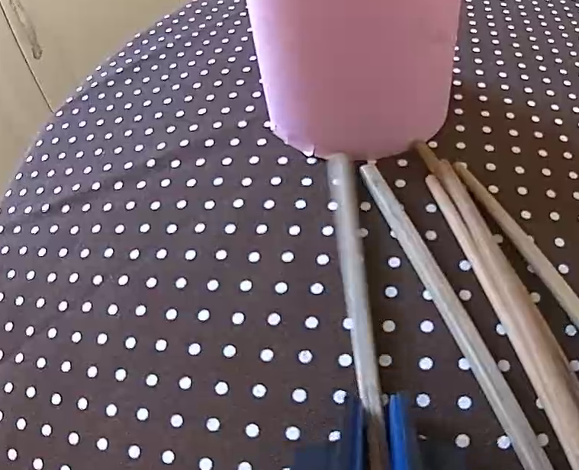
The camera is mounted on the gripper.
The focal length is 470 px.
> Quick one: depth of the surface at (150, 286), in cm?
Somewhere near 17 cm.
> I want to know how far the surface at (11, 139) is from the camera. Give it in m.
Looks like 0.76 m.
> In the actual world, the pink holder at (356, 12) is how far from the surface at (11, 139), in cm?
Around 84 cm, point to point.
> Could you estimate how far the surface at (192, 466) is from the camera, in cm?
Its depth is about 13 cm.
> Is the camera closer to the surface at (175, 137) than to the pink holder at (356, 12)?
no
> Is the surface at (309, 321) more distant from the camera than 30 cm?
no
